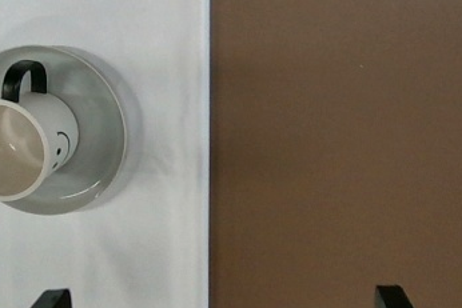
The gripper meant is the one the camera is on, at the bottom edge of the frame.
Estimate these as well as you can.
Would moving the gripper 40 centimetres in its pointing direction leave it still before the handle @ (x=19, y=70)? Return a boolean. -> False
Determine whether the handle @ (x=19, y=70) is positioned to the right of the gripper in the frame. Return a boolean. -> False
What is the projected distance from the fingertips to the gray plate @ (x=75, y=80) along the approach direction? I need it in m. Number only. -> 0.388
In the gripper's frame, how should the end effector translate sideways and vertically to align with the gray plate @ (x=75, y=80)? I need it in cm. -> left 17.8, then up 4.5
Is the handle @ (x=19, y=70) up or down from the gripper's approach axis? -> up
